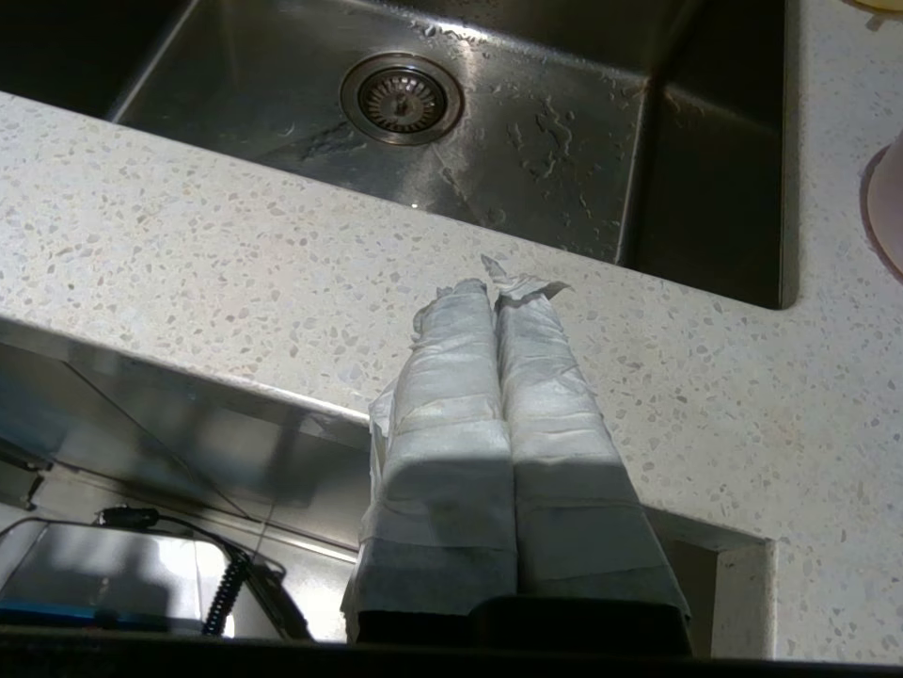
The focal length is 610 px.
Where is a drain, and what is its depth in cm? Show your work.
Location: (401, 92)
Endpoints: (340, 99), (461, 99)
Size in pixels = 461 − 340 = 121 px
Physical size ≈ 11.7 cm
Distance = focal length × physical size / size in pixels = 610 × 11.7 / 121 = 59.0 cm
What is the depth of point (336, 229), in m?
0.25
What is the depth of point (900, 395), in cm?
24.5
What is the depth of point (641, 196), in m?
0.55
